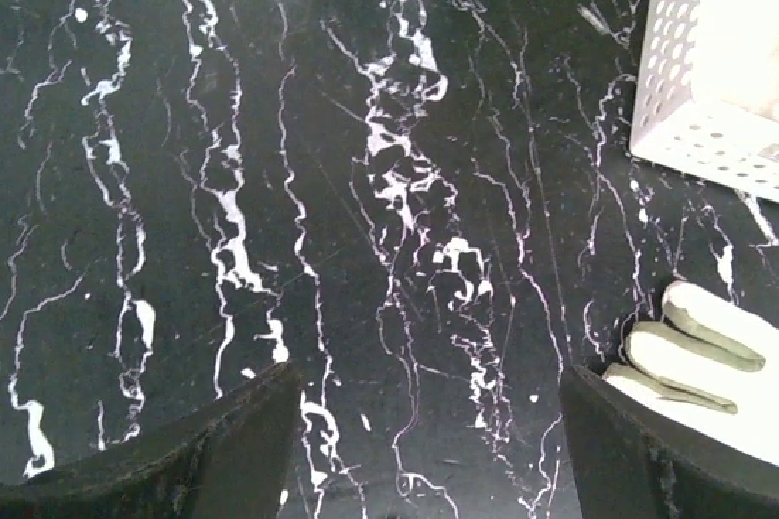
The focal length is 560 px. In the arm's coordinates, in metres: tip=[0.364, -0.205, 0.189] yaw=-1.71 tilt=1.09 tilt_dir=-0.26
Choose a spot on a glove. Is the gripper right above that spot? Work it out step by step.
Glove: pixel (723, 374)
Where the gripper would land: (361, 401)
Offset right in the image ≈ 0.229 m
Offset up in the image ≈ 0.020 m
Image right, in the arm's axes = (cos(yaw), sin(yaw)) = (cos(-1.71), sin(-1.71)) = (-0.139, -0.990)
Image up, in the arm's axes = (-sin(yaw), cos(yaw)) = (0.990, -0.139)
Move = offset right × image right + offset up × image up = 0.229 × (-0.139, -0.990) + 0.020 × (0.990, -0.139) = (-0.012, -0.229) m
Goal = tip + move = (0.364, -0.205) + (-0.012, -0.229) = (0.352, -0.434) m
Length of the move = √((-0.012)² + (-0.229)²) = 0.229 m
Lined up (within 0.02 m)? 0.229 ≥ 0.02, so no
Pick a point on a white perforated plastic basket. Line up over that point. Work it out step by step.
White perforated plastic basket: pixel (714, 140)
Where the gripper would land: (361, 401)
Offset right in the image ≈ 0.200 m
Offset up in the image ≈ 0.154 m
Image right, in the arm's axes = (cos(yaw), sin(yaw)) = (cos(-1.71), sin(-1.71)) = (-0.139, -0.990)
Image up, in the arm's axes = (-sin(yaw), cos(yaw)) = (0.990, -0.139)
Move = offset right × image right + offset up × image up = 0.200 × (-0.139, -0.990) + 0.154 × (0.990, -0.139) = (0.125, -0.219) m
Goal = tip + move = (0.364, -0.205) + (0.125, -0.219) = (0.489, -0.424) m
Length of the move = √(0.125² + (-0.219)²) = 0.252 m
Lined up already (within 0.02 m)? 0.252 ≥ 0.02, so no
